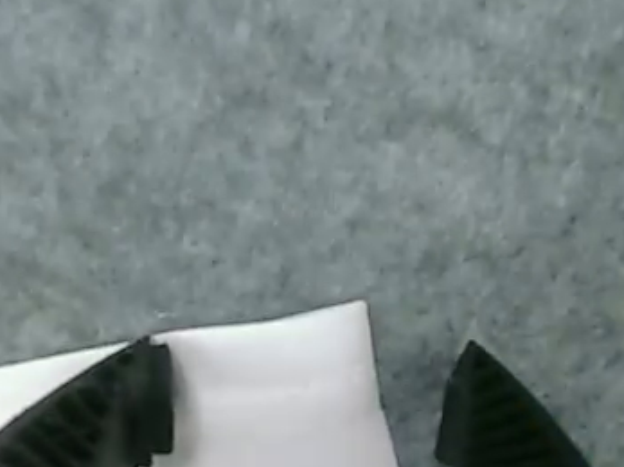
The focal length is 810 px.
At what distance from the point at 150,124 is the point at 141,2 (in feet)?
0.06

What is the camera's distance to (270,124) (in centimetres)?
11.8

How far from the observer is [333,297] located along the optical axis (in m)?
0.12

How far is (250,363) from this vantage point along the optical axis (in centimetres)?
12.0

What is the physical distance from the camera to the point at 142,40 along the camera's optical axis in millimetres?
115

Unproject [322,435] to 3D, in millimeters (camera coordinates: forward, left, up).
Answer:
(123, -2, -30)

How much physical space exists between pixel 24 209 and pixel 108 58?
2.5 centimetres

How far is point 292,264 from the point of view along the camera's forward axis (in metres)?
0.12

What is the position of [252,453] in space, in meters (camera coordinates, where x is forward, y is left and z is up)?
(0.122, 0.009, -0.033)

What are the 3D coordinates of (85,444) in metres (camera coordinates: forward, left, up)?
(0.098, 0.028, -0.026)

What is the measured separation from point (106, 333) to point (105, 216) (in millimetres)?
17

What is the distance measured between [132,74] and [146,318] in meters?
0.04

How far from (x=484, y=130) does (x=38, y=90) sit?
0.06 m

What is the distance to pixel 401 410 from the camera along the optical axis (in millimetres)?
124

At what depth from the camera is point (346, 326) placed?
0.398 feet

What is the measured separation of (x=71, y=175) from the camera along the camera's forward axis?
115 millimetres

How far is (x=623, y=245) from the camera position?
0.13 m

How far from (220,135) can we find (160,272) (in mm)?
22
